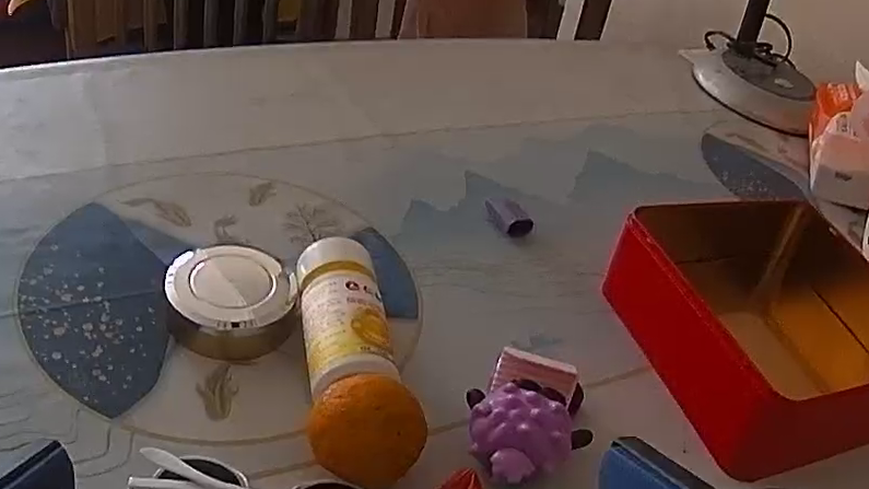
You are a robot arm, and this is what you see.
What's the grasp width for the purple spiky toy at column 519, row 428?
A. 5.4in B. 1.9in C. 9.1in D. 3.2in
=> B
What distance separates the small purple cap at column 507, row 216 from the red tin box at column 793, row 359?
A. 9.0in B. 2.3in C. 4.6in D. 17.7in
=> A
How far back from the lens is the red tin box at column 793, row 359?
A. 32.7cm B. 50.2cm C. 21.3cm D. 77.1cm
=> B
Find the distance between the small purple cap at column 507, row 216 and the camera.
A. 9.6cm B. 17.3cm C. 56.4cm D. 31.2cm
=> C
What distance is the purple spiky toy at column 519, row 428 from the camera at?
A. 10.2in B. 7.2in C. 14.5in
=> C
